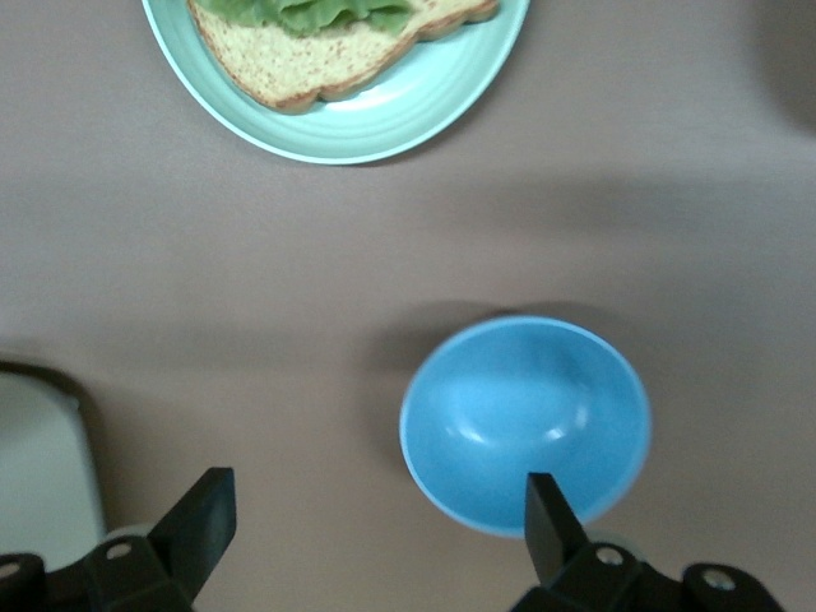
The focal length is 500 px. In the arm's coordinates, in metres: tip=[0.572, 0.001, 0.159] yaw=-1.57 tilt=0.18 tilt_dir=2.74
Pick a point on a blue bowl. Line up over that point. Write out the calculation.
Blue bowl: pixel (523, 395)
Going straight down, the gripper lands at: (413, 345)
Offset right in the picture: about 0.071 m
Offset up in the picture: about -0.033 m
Picture right, in the arm's axes = (cos(yaw), sin(yaw)) = (cos(-1.57), sin(-1.57)) = (0.001, -1.000)
Picture up, in the arm's axes = (-sin(yaw), cos(yaw)) = (1.000, 0.001)
Move = offset right * picture right + offset up * picture up = 0.071 * (0.001, -1.000) + (-0.033) * (1.000, 0.001) = (-0.033, -0.071) m
Goal = tip + move = (0.572, 0.001) + (-0.033, -0.071) = (0.539, -0.070) m
Length of the move = sqrt((-0.033)^2 + (-0.071)^2) = 0.078 m
Already lined up (within 0.02 m)? 0.078 >= 0.02, so no
